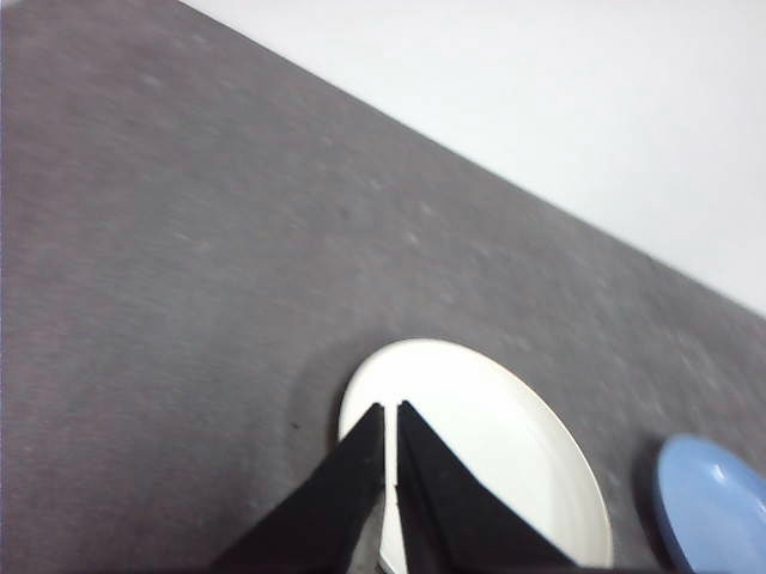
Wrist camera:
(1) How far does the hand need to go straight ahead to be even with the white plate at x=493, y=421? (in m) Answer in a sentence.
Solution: Measured along the approach axis, the fingertips are short of the white plate at x=493, y=421 by 0.243 m.
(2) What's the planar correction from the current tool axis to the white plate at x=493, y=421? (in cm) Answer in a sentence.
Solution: To line the gripper up with the white plate at x=493, y=421 in its own frame, it should move 7.5 cm right and 16.7 cm down.
